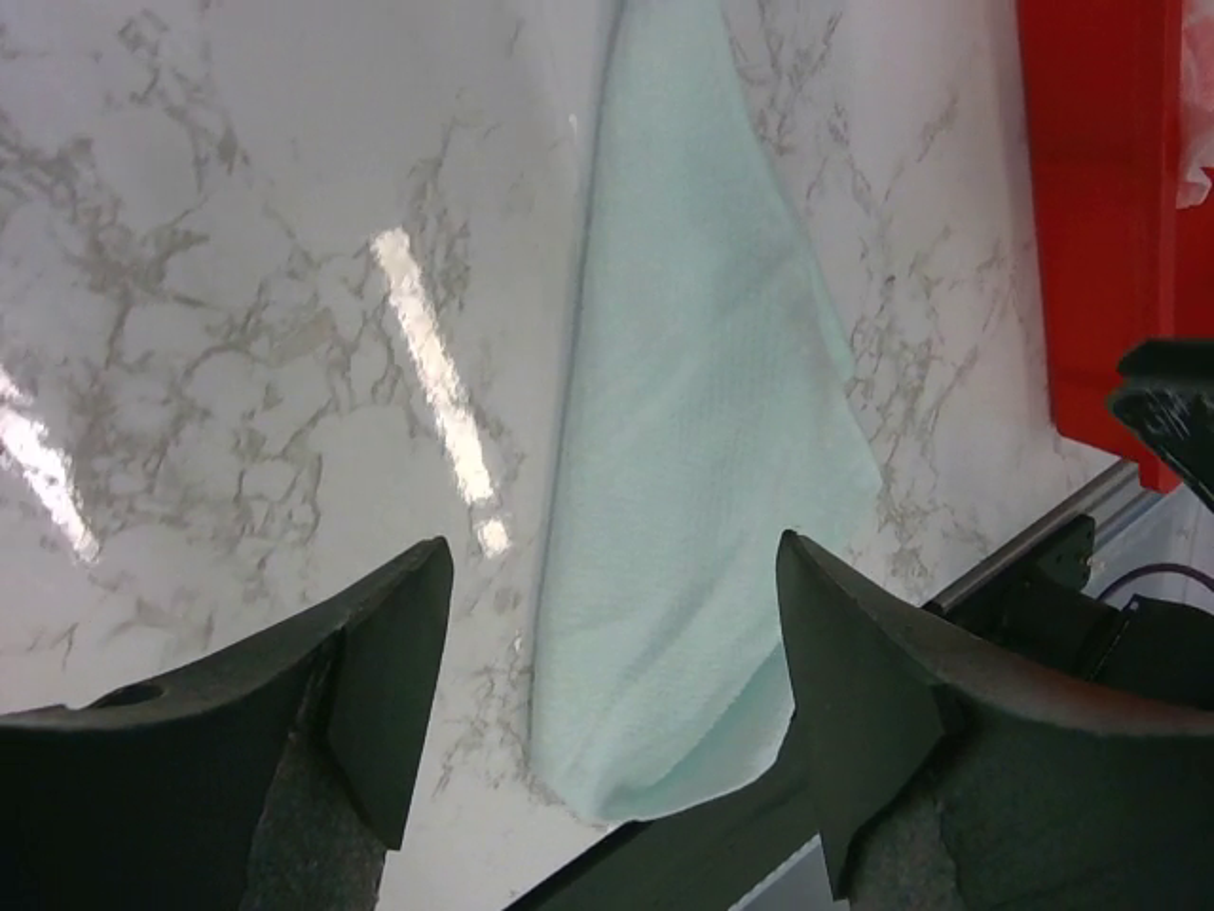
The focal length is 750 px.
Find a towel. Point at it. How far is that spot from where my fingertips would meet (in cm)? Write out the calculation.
Where the fingertips would meet: pixel (609, 552), depth ~ 14.9 cm
Towel: pixel (710, 435), depth ~ 34.7 cm
Forward = object depth - fingertip depth = 34.7 - 14.9 = 19.8 cm
Right of the fingertips ~ 4.5 cm
Down from the fingertips ~ -2.9 cm
Total distance = sqrt(forward**2 + right**2 + down**2) = sqrt(19.8**2 + 4.5**2 + (-2.9)**2) = 20.5 cm
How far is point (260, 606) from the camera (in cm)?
25.9
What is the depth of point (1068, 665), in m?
0.486
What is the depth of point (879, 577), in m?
0.459
